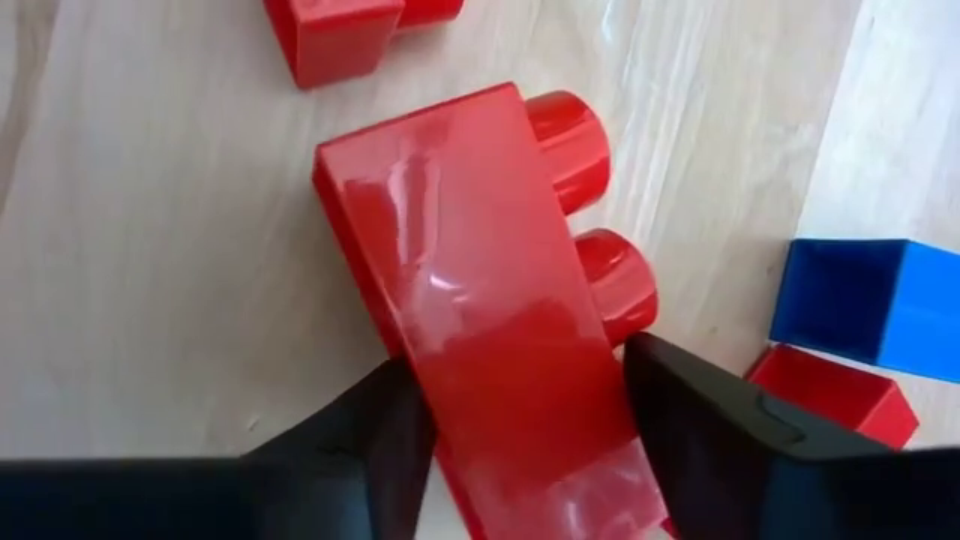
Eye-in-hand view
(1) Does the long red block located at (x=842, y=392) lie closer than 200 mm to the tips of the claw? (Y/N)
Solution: Y
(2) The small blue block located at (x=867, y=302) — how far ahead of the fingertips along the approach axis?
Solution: Looks like 1.6 cm.
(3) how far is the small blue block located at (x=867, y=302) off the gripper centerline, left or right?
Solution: 8.6 cm right, more or less.
